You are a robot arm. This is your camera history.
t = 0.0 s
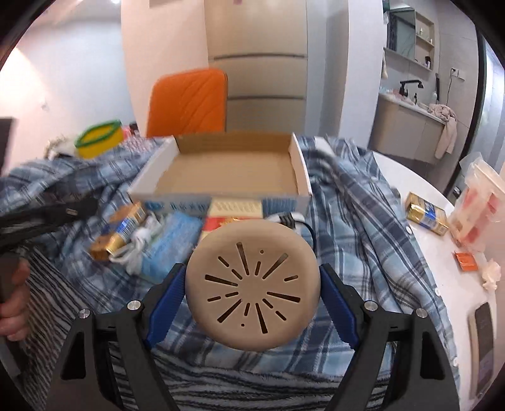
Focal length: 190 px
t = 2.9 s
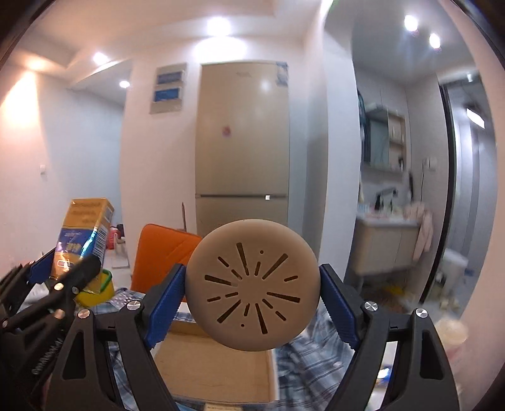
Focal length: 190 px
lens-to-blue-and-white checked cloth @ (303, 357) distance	28 cm.
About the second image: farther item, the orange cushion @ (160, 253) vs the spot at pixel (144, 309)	The orange cushion @ (160, 253).
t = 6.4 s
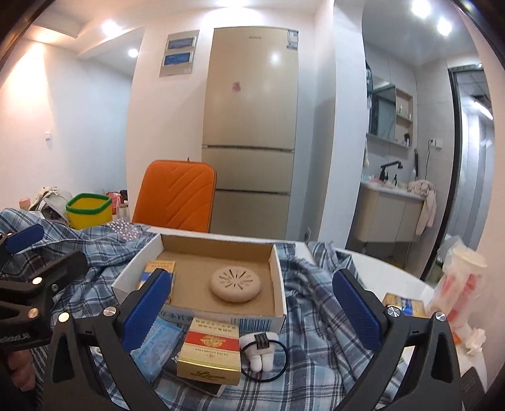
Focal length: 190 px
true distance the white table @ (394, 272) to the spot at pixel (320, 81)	145 cm.
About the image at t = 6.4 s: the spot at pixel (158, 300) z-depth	9 cm.
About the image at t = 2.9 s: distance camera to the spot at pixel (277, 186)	104 cm.
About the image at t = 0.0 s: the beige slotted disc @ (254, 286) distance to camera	10 cm.
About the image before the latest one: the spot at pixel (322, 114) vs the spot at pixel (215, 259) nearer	The spot at pixel (215, 259).
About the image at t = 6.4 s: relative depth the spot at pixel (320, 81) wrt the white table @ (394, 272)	84 cm.
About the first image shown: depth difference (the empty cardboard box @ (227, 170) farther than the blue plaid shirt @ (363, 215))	11 cm.
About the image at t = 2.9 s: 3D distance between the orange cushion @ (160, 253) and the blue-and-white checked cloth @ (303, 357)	52 cm.
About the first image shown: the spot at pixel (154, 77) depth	119 cm.
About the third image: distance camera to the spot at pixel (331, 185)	115 cm.
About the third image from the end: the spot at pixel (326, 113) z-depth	125 cm.
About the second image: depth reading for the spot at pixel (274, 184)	104 cm.
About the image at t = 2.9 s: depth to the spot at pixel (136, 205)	156 cm.
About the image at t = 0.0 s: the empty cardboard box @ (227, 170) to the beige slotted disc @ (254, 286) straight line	25 cm.
